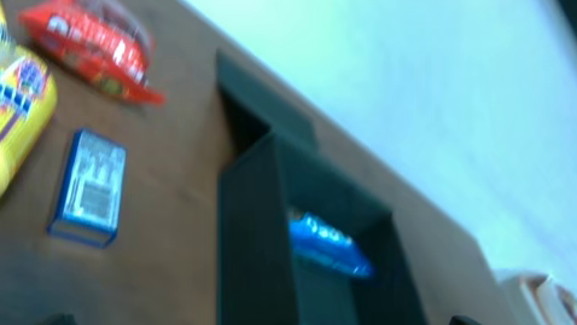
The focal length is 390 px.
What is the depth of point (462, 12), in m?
0.63
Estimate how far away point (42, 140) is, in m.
0.27
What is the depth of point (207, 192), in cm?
36.5
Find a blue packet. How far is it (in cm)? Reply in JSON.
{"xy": [322, 244], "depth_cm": 39.8}
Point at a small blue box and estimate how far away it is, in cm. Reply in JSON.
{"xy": [83, 221], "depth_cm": 23.6}
